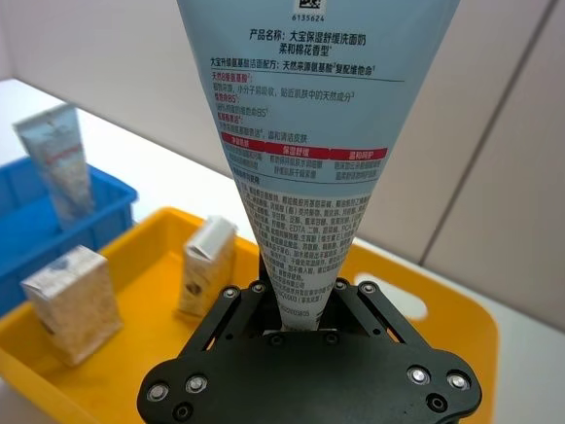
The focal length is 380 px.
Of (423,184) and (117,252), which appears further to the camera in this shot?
(423,184)

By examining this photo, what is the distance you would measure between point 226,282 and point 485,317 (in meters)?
0.274

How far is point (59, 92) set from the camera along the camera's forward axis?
0.804 metres

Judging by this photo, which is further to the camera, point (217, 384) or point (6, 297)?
point (6, 297)

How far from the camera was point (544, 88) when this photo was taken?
1.260ft

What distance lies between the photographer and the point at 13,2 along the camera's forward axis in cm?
73.5

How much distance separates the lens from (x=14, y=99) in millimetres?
776

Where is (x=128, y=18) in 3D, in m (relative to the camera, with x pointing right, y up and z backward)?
(-0.246, 0.309, -0.605)

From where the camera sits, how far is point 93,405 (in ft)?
1.147

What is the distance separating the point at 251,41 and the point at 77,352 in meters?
0.377

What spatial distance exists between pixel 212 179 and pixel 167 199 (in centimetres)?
9.1

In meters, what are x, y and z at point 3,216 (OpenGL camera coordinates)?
(-0.383, -0.006, -0.518)

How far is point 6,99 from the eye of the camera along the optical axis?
0.772 meters

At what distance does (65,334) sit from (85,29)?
561mm

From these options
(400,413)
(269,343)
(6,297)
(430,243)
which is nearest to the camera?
(400,413)

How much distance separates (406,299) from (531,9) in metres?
0.353

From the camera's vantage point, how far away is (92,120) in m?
0.759

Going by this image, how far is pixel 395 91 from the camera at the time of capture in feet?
0.323

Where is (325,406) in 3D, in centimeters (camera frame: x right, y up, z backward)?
(1.2, -5.3, -10.4)

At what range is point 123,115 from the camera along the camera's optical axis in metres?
0.734

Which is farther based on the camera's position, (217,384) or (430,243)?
(430,243)

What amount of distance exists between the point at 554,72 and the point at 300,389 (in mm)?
418

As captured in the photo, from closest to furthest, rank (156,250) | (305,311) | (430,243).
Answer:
1. (305,311)
2. (156,250)
3. (430,243)
